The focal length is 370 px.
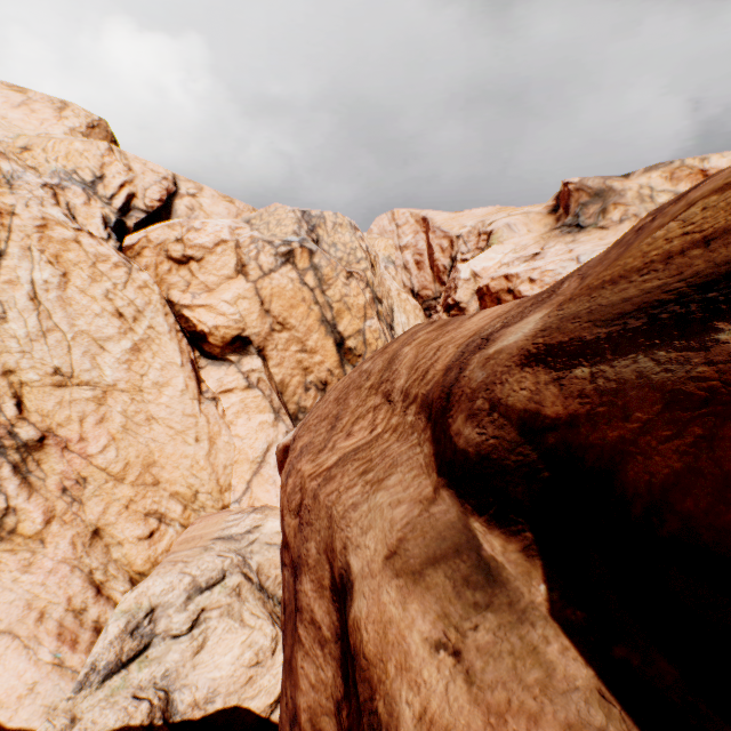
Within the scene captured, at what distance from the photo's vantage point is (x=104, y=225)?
2236cm

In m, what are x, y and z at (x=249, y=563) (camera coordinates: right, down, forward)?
(-4.69, 8.02, 14.80)

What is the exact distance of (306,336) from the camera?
2783 cm

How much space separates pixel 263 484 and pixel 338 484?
1760 centimetres

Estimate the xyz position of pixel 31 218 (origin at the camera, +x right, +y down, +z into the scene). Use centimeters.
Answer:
(-1604, -705, 1755)

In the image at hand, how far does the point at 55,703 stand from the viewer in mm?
10477

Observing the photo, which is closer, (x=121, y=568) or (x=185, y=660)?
(x=185, y=660)

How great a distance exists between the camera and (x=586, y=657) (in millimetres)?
2309

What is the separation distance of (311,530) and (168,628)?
37.9 ft

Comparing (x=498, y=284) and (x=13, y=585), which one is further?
(x=498, y=284)

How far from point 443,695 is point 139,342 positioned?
73.2 feet

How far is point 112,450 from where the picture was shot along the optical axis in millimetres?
16750

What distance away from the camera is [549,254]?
29938 millimetres

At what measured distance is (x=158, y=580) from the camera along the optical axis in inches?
507

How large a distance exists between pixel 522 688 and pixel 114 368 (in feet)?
71.0

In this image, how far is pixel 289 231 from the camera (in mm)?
28734

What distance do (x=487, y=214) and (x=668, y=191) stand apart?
1658cm

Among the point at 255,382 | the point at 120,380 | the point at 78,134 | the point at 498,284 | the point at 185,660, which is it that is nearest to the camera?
the point at 185,660

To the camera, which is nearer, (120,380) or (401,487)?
(401,487)

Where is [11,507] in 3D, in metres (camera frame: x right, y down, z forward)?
(-13.18, 5.30, 13.62)

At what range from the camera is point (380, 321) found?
110ft

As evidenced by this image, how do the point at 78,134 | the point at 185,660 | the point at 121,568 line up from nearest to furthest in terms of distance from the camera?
the point at 185,660 < the point at 121,568 < the point at 78,134

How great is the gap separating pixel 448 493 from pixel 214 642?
13.8m
